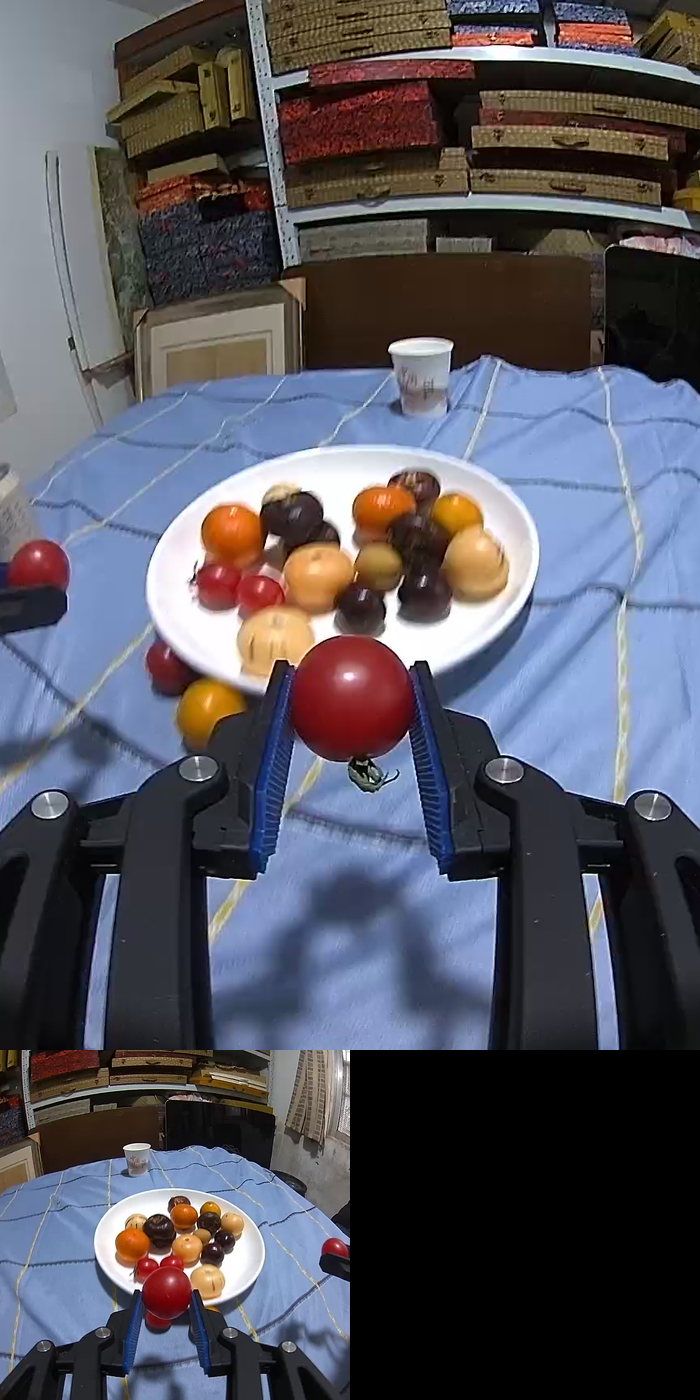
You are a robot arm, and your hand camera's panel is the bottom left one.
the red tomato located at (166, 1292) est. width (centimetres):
3.1
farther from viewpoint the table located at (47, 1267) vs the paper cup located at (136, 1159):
paper cup
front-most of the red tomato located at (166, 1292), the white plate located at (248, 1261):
red tomato
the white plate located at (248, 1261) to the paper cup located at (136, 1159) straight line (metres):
0.377
